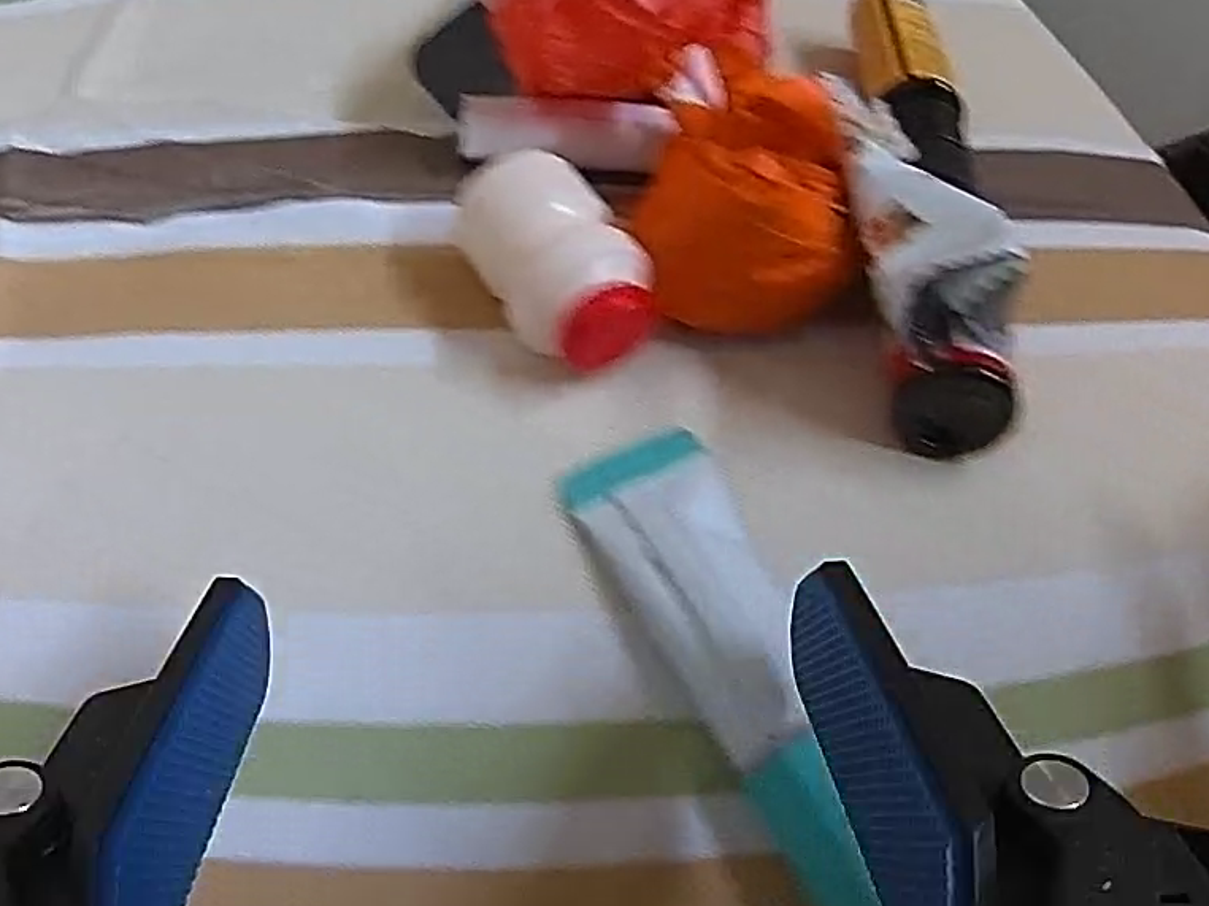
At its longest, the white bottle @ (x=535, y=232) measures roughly 4cm.
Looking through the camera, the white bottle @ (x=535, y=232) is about 17cm away.
